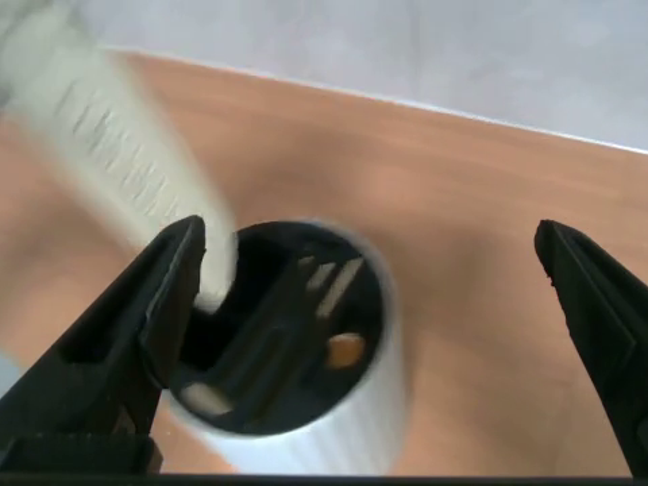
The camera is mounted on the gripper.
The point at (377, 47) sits 0.64 m from the camera.
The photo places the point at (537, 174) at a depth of 0.56 m.
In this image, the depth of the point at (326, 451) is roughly 0.24 m.
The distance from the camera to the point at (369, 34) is 0.64 m.
